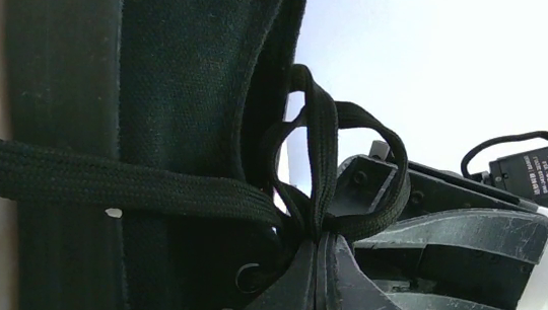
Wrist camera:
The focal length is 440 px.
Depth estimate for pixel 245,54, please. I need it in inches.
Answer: 5.0 inches
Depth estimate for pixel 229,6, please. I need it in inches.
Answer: 4.9 inches
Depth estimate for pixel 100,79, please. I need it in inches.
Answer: 4.3 inches
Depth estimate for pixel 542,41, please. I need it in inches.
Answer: 25.0 inches
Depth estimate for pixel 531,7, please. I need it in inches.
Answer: 24.3 inches
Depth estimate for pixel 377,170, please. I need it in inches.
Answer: 8.2 inches
